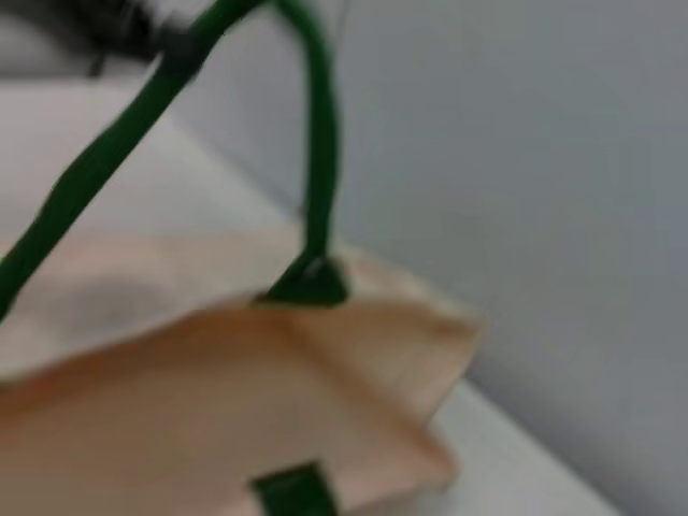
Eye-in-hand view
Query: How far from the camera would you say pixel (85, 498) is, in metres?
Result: 0.290 m
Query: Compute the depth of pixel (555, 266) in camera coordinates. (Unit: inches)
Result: 16.5 in
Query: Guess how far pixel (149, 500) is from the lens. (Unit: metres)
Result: 0.296 m
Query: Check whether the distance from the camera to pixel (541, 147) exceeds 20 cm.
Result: yep
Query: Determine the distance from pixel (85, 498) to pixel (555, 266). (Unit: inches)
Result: 11.7 in
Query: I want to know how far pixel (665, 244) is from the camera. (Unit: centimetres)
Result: 37.1 cm
